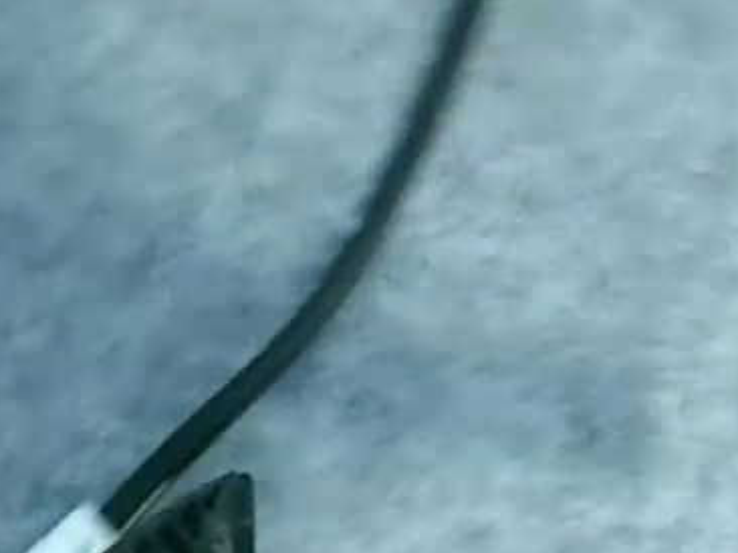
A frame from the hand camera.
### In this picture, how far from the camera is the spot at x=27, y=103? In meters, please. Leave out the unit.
0.135

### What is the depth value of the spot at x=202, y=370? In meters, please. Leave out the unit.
0.139

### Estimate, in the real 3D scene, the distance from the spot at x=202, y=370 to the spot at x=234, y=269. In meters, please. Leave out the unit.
0.016

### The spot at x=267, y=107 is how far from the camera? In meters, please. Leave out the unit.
0.140

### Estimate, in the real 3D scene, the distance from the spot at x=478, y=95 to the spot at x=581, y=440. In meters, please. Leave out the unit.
0.057

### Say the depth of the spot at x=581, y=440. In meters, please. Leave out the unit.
0.149

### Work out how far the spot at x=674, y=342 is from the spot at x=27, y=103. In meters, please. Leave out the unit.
0.107

